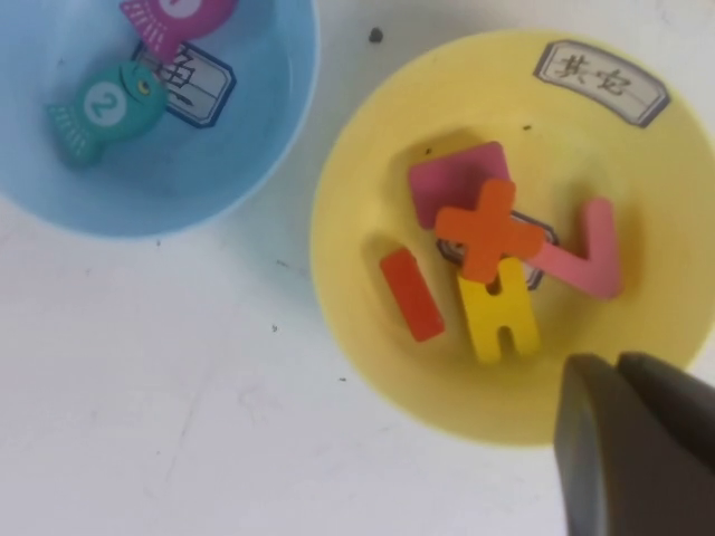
What's the camera's distance to the pink square at (447, 179)?
23.1 centimetres

Say the depth of the point at (164, 65).
24.8 centimetres

Give me the range from the camera to the red bar at (411, 295).
24.0 centimetres

how about the teal fish at (103, 103), is it farther than 40 centimetres from the camera
Return a boolean.
False

What's the distance from my viewpoint to the point at (483, 18)?
24.3 centimetres

Range to the point at (91, 248)?
26.2 centimetres

